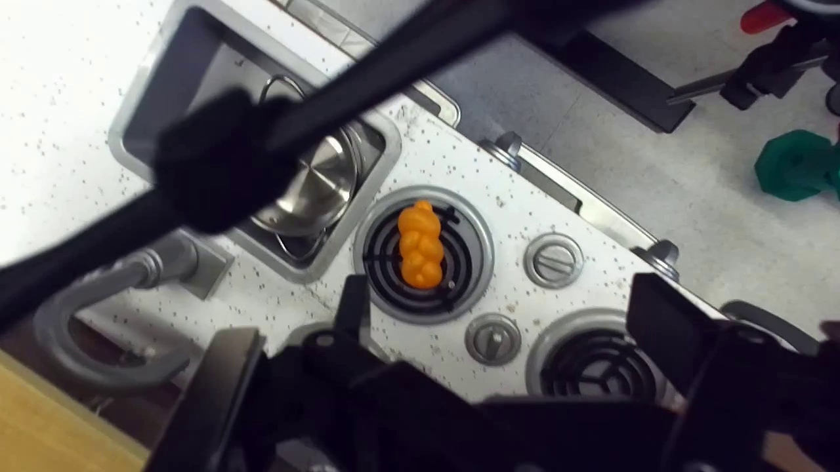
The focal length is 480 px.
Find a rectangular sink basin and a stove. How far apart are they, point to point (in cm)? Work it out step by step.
Rectangular sink basin: pixel (214, 53), depth: about 51.4 cm
Stove: pixel (418, 307), depth: about 46.4 cm
Difference in the image plane: about 34.2 cm
Depth difference = 51.4 - 46.4 = 5.0 cm
Straight-line distance = sqrt(difference in the image plane^2 + depth difference^2) = sqrt(34.2^2 + 5.0^2) = 34.6 cm
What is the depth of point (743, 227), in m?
0.98
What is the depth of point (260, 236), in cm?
48.2
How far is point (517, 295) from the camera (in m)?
0.46
